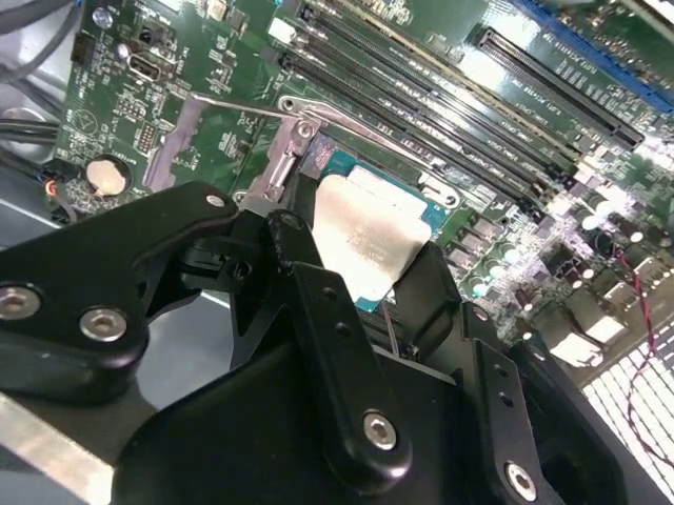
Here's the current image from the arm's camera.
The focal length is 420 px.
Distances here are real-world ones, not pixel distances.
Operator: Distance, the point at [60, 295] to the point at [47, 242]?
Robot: Roughly 1.3 centimetres.
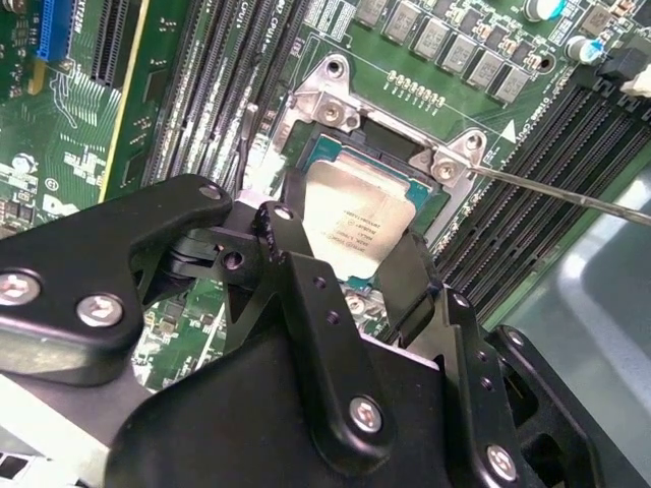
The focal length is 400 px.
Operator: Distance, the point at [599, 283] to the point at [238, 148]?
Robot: Roughly 14.7 centimetres.
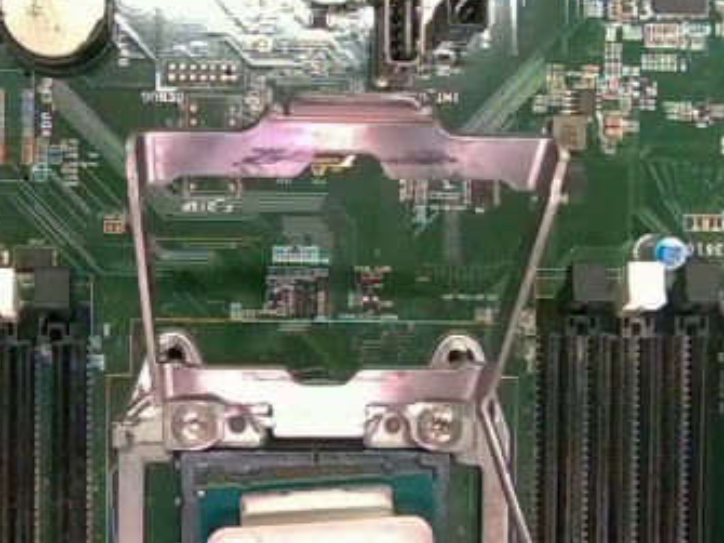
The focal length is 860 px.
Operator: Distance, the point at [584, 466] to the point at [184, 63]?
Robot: Roughly 11.1 centimetres.
